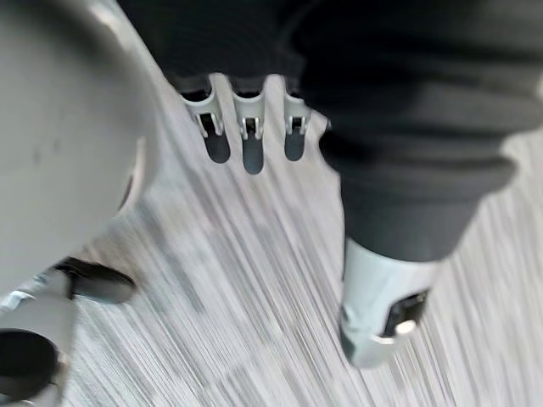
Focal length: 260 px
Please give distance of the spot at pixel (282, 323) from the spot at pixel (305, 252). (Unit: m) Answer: I'd say 0.192 metres.
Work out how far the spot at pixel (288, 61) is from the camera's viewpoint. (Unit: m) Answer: I'd say 0.072 metres.
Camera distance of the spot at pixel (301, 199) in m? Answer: Roughly 0.655 metres.
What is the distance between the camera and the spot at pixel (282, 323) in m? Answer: Estimated at 0.660 metres.
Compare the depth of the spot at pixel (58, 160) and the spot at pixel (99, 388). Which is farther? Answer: The spot at pixel (99, 388) lies farther out.
